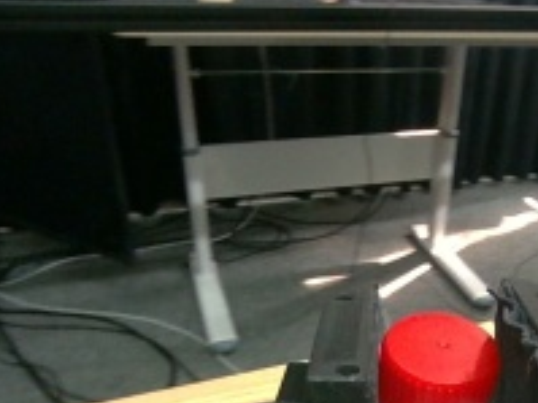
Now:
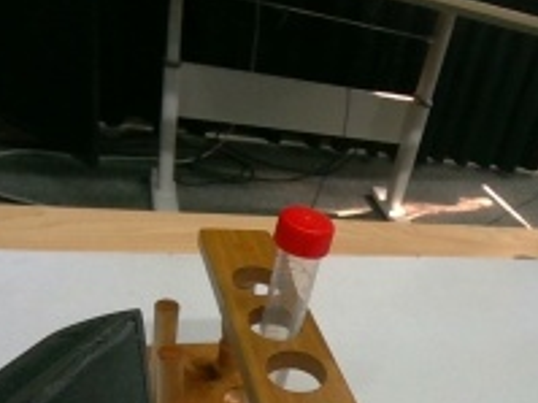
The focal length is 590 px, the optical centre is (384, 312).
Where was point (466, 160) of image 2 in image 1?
[502, 175]
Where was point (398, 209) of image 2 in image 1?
[442, 243]
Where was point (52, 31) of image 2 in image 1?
[73, 145]
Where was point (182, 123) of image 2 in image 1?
[212, 202]
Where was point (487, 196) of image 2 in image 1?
[533, 209]
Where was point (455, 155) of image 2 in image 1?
[490, 172]
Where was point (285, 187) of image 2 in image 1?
[324, 243]
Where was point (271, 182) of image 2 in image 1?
[309, 241]
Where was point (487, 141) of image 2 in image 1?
[521, 153]
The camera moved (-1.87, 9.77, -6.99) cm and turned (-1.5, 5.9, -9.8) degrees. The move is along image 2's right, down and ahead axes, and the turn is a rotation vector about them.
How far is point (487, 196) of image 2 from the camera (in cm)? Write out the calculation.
Match in image 1: (533, 209)
Lens distortion: small
With the camera's turn undone = (533, 209) rotated by (1.5, -5.9, 9.8) degrees = (487, 217)
Shift in y = 217 - 196 = 21 px
Pixels from centre = 217 - 312 = -95 px
Depth = (focal length * move down - pixels from centre * move ahead) / shift = (590 * 9.77 - (-95) * (-6.99)) / 21 = (5764.3 - 664.05) / 21 = 5100.25 / 21 = 242.9 cm
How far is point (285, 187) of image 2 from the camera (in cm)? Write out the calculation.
Match in image 1: (324, 243)
Lens distortion: small
With the camera's turn undone = (324, 243) rotated by (1.5, -5.9, 9.8) degrees = (276, 212)
Shift in y = 212 - 187 = 25 px
Pixels from centre = 212 - 312 = -100 px
Depth = (focal length * move down - pixels from centre * move ahead) / shift = (590 * 9.77 - (-100) * (-6.99)) / 25 = (5764.3 - 699) / 25 = 5065.3 / 25 = 202.6 cm
